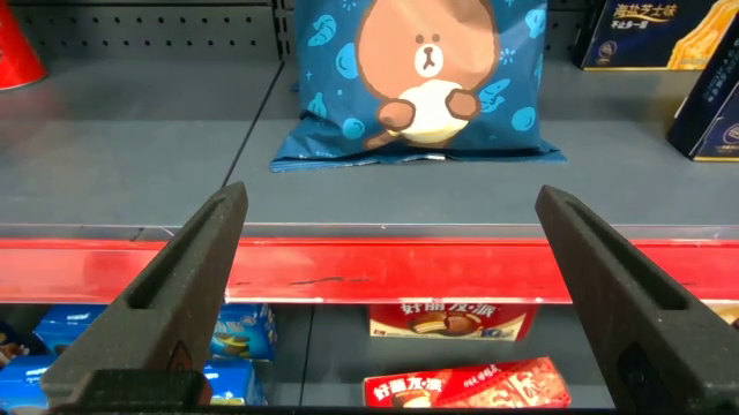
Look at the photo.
| blue snack bag pixel | (417, 80) |
